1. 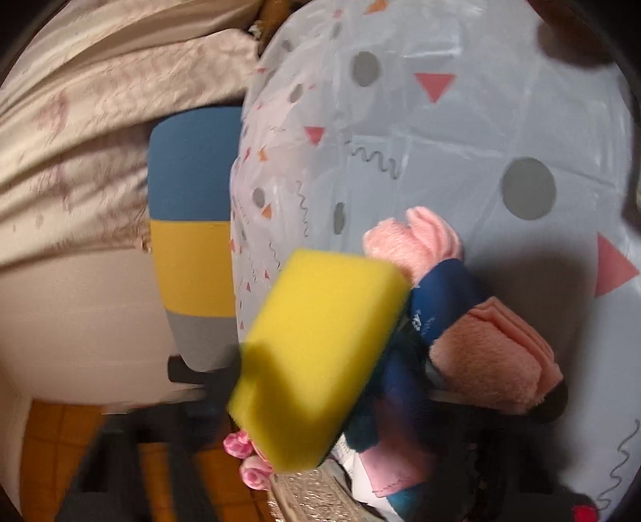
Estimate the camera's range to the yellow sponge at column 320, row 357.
Approx. 9.3 cm.
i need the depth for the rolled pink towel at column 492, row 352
Approx. 7.3 cm.
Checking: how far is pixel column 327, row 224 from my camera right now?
Approx. 23.7 cm.
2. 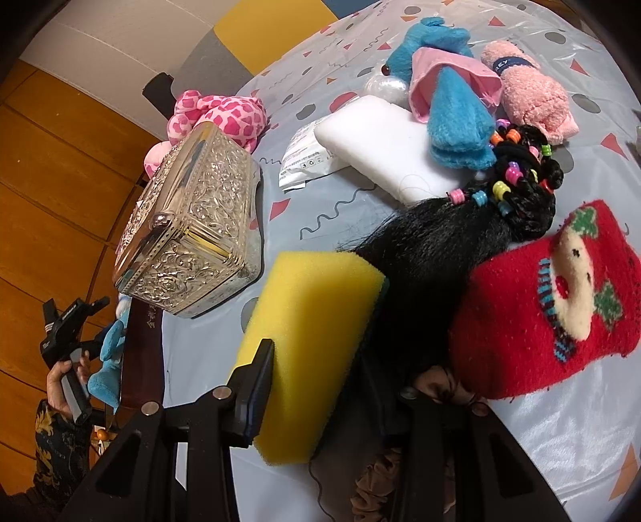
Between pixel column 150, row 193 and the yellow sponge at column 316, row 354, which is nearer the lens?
The yellow sponge at column 316, row 354.
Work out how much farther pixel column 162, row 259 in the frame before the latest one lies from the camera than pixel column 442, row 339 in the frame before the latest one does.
Approx. 68.8 cm.
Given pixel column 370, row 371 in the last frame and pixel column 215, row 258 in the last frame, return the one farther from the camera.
Pixel column 215, row 258 in the last frame.
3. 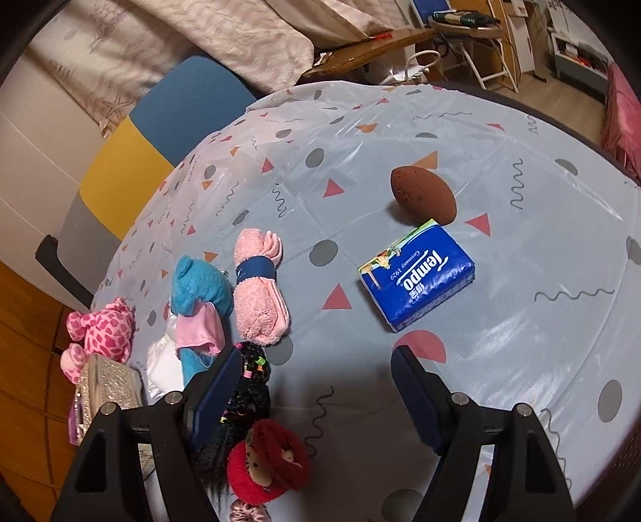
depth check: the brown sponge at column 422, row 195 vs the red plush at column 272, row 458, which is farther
The brown sponge.
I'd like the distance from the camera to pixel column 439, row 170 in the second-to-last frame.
Approx. 10.6 cm.
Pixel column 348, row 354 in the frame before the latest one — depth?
Approx. 9.7 cm.
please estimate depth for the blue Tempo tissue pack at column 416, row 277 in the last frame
Approx. 15.5 cm.
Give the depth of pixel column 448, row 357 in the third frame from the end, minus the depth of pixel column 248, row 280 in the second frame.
-10.2 cm.
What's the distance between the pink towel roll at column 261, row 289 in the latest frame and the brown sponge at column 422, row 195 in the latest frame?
Approx. 15.7 cm.
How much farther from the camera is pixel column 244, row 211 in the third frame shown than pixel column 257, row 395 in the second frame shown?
26.7 cm.
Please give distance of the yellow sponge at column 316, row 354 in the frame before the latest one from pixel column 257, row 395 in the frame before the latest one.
Approx. 2.9 cm.
